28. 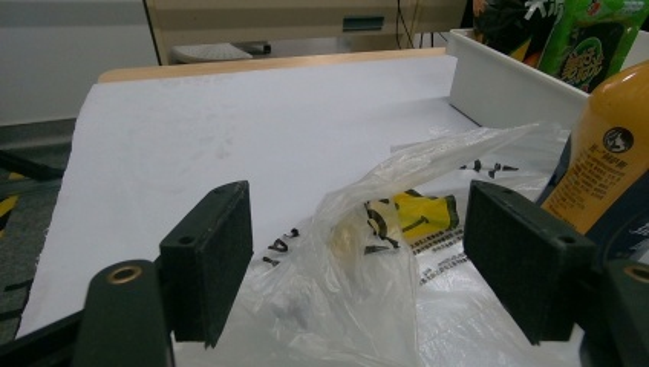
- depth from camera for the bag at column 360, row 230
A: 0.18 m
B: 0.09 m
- A
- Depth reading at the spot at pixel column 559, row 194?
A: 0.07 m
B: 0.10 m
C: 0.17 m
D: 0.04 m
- C
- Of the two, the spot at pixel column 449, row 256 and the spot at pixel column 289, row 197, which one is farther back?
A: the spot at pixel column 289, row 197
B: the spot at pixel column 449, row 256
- A
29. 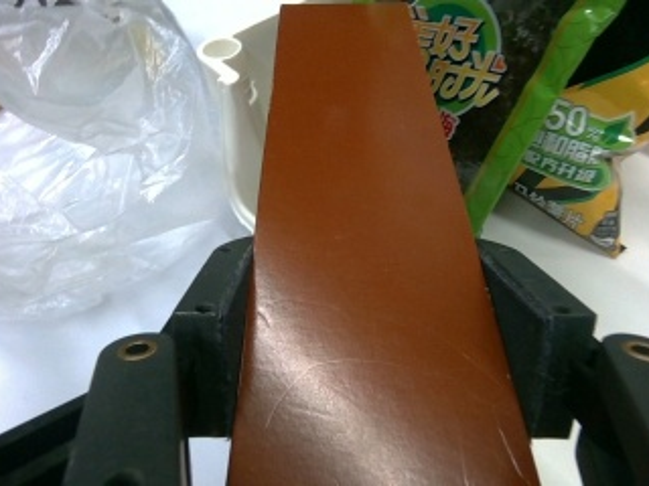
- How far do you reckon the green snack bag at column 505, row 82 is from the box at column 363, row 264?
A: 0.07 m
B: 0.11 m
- B
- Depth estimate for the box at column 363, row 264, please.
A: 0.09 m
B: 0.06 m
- A
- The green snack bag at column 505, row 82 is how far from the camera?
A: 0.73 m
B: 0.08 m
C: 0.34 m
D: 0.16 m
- D
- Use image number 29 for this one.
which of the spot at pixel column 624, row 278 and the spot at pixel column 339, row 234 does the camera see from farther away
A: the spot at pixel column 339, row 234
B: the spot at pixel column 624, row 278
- B
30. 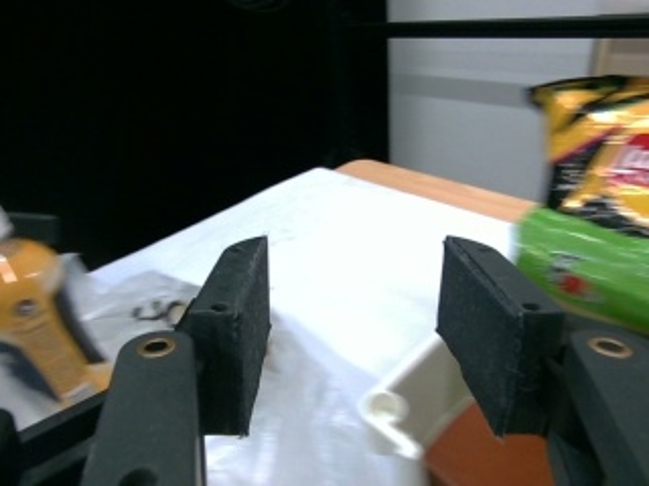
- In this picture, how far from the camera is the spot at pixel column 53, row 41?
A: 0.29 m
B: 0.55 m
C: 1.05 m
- C
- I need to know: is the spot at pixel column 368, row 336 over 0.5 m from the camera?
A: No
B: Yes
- A
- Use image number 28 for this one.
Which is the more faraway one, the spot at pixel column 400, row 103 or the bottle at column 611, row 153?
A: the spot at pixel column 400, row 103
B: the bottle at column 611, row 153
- A
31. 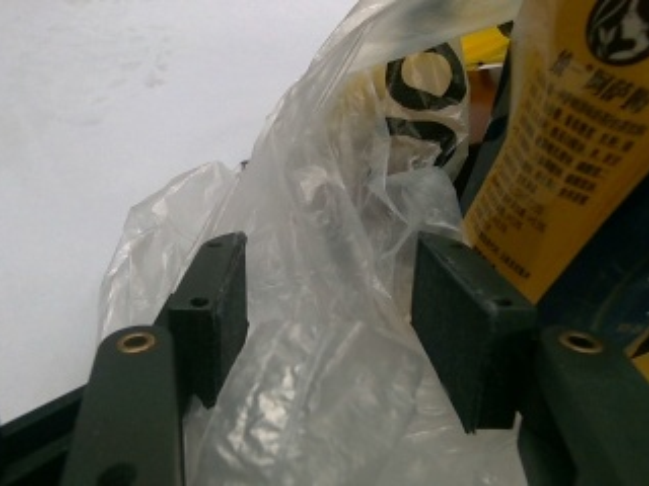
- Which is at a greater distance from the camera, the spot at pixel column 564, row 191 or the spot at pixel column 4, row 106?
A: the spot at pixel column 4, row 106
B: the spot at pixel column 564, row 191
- A
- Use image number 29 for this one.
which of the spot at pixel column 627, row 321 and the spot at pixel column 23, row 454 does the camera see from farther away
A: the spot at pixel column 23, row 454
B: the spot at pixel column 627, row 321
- B
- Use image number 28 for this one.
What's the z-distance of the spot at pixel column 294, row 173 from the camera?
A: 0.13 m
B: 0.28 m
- B
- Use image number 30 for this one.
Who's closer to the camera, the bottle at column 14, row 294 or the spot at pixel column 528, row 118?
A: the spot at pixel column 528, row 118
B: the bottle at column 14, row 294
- B
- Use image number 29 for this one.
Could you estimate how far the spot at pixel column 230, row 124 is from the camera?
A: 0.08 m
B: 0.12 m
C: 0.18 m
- C
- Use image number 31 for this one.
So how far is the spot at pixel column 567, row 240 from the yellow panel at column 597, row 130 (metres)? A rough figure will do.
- 0.02 m
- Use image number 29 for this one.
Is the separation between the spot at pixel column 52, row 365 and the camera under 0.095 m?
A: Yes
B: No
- B
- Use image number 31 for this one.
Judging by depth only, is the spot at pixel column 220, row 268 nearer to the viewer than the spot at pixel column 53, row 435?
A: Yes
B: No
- B
